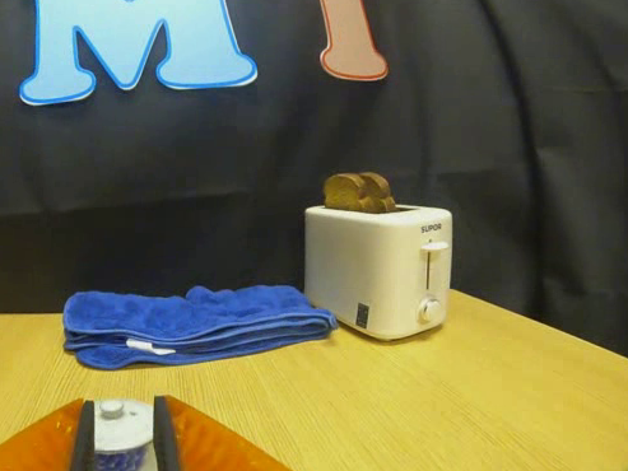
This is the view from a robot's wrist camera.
the surface at (7, 457) distance from lens (inches) = 2.8
folded blue towel pixel = (198, 322)
white toaster visible = Yes
distance the surface at (208, 233) to the surface at (107, 409) (inches) = 18.8
